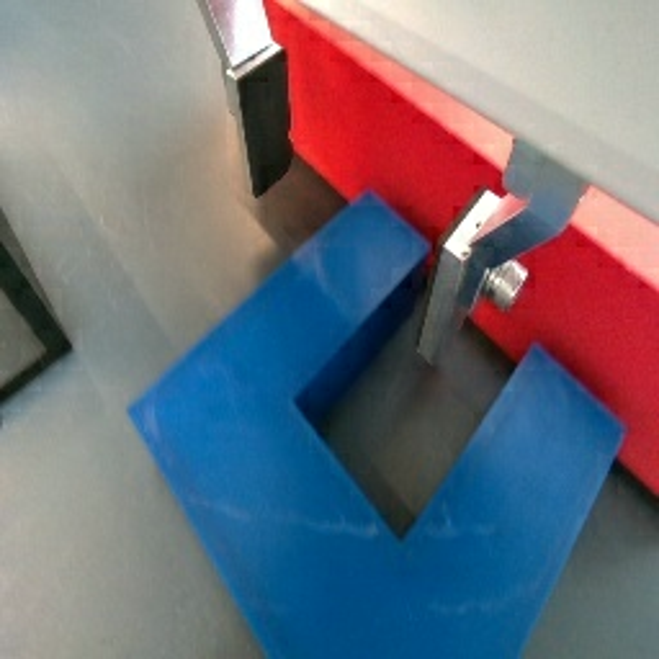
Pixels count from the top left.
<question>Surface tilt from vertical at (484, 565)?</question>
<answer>89 deg</answer>
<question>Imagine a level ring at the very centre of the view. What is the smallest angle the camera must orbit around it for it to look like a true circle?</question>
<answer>34 deg</answer>
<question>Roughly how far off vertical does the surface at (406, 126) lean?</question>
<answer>0 deg</answer>
